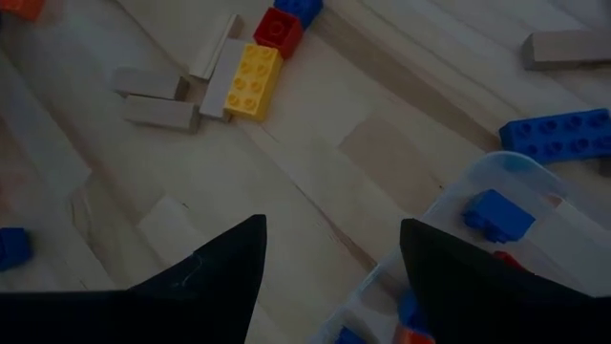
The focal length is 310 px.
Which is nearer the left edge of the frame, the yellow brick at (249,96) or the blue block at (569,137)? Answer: the yellow brick
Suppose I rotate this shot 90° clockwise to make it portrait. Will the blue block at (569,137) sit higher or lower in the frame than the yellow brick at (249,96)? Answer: lower
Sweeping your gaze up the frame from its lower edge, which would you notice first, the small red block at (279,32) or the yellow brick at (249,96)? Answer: the yellow brick
